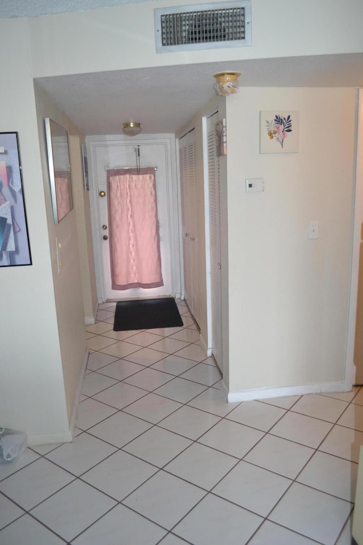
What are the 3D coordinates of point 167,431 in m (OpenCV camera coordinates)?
(-0.09, 0.97, 2.61)

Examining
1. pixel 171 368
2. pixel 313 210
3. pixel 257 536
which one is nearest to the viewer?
pixel 257 536

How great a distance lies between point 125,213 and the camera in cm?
501

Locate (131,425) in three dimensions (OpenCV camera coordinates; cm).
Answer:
(-31, 96, 269)

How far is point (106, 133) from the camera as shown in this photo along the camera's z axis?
4.56 m

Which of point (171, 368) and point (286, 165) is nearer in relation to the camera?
point (286, 165)

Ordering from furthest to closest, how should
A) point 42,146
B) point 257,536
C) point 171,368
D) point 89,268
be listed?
1. point 89,268
2. point 171,368
3. point 42,146
4. point 257,536

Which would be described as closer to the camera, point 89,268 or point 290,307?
point 290,307

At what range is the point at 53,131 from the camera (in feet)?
7.95

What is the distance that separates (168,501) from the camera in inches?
80.7

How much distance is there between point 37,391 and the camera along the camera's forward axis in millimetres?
2473

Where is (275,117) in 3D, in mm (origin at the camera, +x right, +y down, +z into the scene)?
(557, -920, 2539)

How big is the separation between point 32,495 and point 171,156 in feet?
12.5

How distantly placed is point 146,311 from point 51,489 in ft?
9.09

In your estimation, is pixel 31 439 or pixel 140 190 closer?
pixel 31 439

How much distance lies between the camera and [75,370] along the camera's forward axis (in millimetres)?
2996

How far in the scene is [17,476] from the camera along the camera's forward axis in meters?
2.26

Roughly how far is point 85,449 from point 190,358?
1348 millimetres

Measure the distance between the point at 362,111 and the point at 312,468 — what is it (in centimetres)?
208

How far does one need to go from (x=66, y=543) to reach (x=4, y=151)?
1852 millimetres

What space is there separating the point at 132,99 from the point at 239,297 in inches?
55.1

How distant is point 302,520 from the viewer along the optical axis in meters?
1.91

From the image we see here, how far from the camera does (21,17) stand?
199 centimetres
